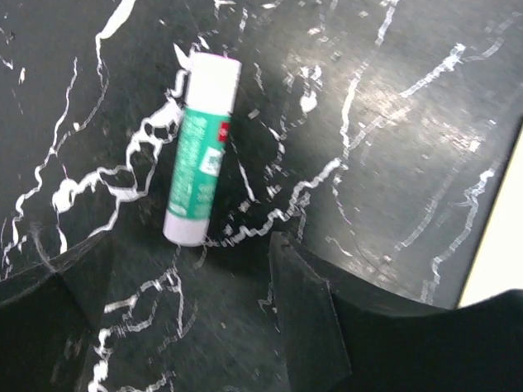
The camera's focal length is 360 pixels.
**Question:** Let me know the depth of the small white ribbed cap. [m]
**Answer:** About 0.143m

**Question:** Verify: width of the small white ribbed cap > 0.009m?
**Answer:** Yep

